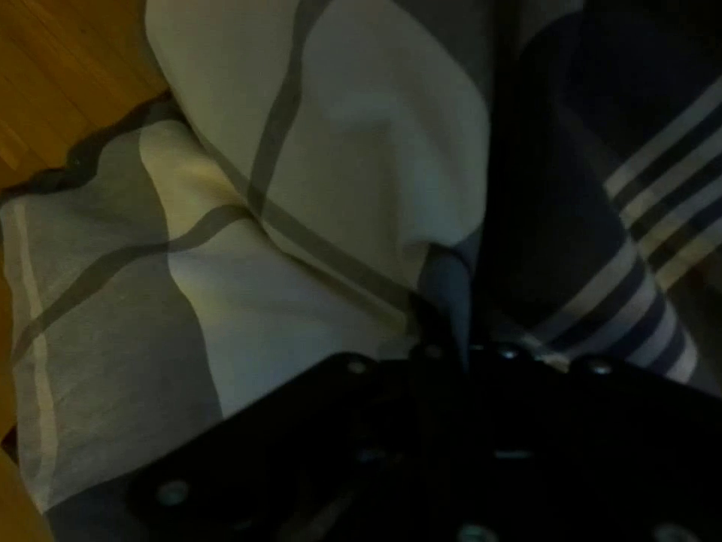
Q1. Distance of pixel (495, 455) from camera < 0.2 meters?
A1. Yep.

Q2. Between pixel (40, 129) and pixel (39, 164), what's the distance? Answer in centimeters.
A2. 6.7 centimeters.

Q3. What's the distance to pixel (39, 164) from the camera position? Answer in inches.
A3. 40.4 inches.

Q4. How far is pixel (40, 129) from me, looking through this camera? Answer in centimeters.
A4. 100.8 centimeters.

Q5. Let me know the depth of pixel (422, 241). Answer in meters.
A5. 0.144 meters.

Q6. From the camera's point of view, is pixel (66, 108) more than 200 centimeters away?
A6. Nope.

